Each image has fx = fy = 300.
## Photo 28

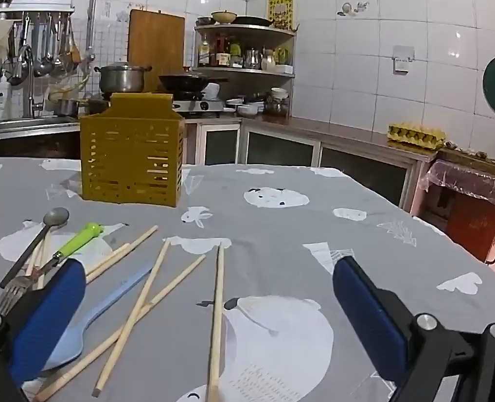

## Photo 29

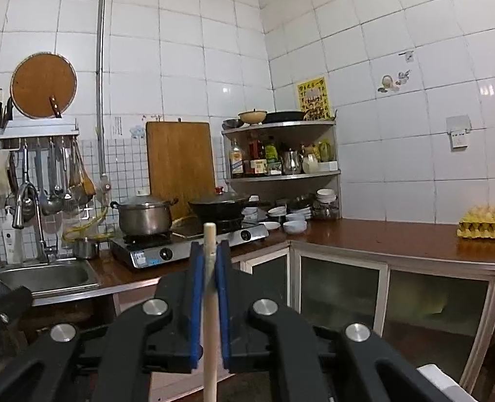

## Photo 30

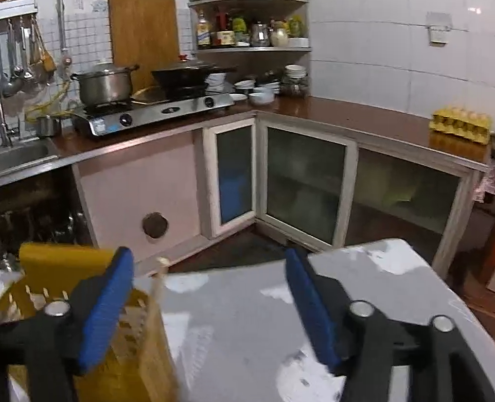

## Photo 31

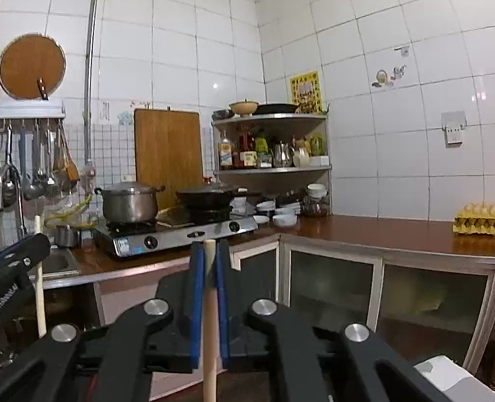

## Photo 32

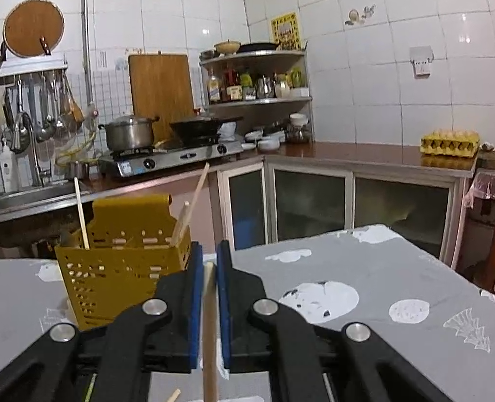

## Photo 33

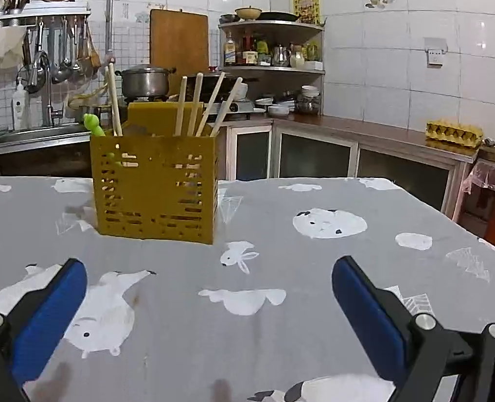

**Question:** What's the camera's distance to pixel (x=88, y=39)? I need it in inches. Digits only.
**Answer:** 50.8

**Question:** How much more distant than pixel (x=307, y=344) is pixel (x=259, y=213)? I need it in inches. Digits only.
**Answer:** 8.9

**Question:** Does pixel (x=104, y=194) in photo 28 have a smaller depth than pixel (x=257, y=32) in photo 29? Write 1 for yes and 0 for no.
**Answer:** 1

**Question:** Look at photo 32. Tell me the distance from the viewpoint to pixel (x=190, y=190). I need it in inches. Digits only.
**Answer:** 56.4

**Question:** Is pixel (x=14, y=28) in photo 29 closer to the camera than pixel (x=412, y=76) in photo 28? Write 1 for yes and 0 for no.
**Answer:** 1

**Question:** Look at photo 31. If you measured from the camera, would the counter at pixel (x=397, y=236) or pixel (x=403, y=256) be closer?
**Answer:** pixel (x=403, y=256)

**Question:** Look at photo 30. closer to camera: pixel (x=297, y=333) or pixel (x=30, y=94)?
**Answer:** pixel (x=297, y=333)

